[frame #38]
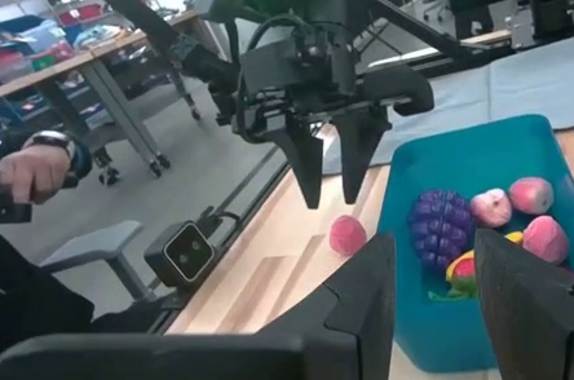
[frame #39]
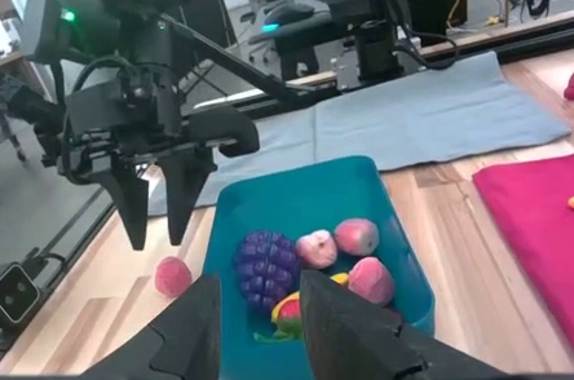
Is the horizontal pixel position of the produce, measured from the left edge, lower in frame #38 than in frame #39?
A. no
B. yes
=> A. no
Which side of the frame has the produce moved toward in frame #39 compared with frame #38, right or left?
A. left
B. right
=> A. left
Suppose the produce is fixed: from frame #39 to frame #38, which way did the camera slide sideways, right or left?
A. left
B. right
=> A. left
